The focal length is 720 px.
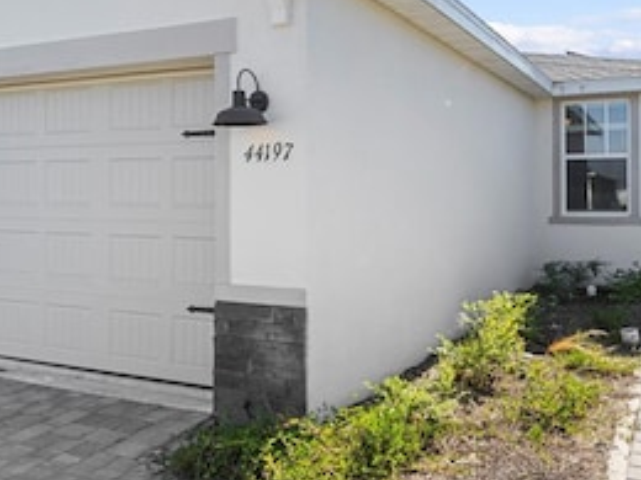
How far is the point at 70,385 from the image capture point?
5.82 meters

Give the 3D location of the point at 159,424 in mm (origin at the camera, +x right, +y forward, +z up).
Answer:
(-1035, 4897, -1211)

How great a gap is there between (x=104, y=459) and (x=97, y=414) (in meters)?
0.85

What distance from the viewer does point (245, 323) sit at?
4690 millimetres

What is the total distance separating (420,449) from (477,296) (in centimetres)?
391

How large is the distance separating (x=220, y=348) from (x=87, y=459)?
997 millimetres

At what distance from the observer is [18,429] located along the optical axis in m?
4.93

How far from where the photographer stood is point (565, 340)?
6547 mm

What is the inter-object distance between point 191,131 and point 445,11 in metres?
2.26

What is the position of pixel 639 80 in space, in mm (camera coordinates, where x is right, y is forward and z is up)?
(4281, 9101, 2147)

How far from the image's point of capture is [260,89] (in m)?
4.58

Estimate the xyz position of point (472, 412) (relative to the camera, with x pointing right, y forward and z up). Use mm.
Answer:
(1055, 4843, -1174)

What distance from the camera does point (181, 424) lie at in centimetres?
488

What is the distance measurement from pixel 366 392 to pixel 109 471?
1855 millimetres

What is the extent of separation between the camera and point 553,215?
33.0ft

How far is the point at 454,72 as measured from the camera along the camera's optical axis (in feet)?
23.0

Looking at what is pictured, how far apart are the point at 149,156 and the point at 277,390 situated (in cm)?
210

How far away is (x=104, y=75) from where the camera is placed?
221 inches

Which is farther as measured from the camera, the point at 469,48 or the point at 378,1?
the point at 469,48
